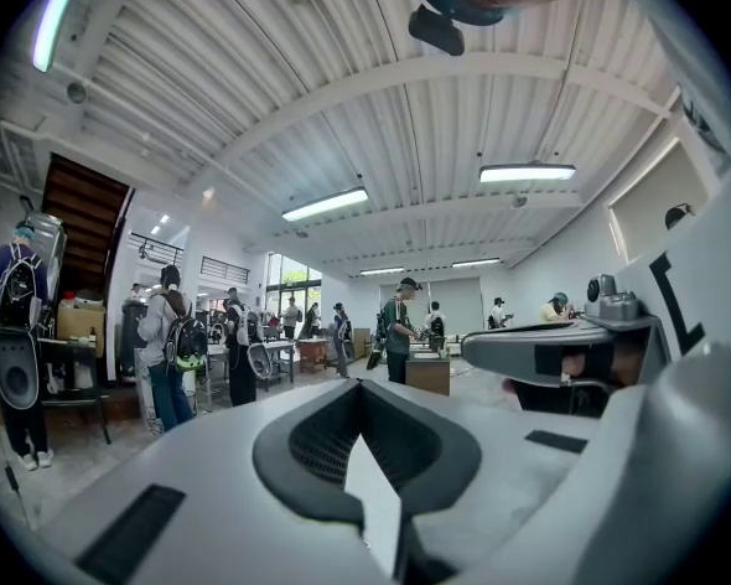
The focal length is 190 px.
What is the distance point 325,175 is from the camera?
2090 mm

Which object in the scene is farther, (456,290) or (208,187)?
(456,290)

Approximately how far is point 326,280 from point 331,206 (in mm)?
3951

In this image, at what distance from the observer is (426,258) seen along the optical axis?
4739 mm

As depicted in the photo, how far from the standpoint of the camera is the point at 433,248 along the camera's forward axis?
4527mm

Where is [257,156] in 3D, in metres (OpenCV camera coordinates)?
(-1.230, -1.552, 1.647)

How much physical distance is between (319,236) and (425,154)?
248.4 cm

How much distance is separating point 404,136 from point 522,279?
514.1 cm

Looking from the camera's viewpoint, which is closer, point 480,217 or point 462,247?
point 480,217

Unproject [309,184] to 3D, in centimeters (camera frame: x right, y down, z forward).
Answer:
(-74.9, -145.5, 221.6)

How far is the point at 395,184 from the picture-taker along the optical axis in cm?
229.3

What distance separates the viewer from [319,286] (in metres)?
5.77

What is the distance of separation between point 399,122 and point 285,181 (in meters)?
1.58

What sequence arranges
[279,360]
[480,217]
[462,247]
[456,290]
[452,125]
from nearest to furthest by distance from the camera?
[452,125]
[480,217]
[279,360]
[462,247]
[456,290]

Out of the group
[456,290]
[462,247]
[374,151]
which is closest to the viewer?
[374,151]

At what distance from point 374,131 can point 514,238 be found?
4192 millimetres

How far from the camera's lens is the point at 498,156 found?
1.64 metres

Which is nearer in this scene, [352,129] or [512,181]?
[352,129]

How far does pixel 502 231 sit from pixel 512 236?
48.8 centimetres

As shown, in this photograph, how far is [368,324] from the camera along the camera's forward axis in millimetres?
5623

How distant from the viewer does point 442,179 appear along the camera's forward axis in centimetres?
215.3

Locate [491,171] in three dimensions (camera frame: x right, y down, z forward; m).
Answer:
(1.325, -1.252, 1.533)

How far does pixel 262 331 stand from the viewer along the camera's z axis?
237.8 cm
